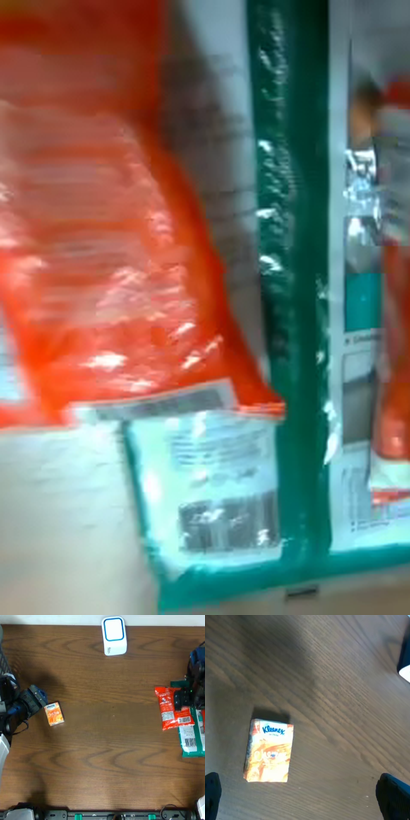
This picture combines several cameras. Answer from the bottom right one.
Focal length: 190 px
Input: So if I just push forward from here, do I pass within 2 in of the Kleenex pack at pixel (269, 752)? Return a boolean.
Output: False
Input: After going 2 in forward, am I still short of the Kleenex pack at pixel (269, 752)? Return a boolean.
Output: True
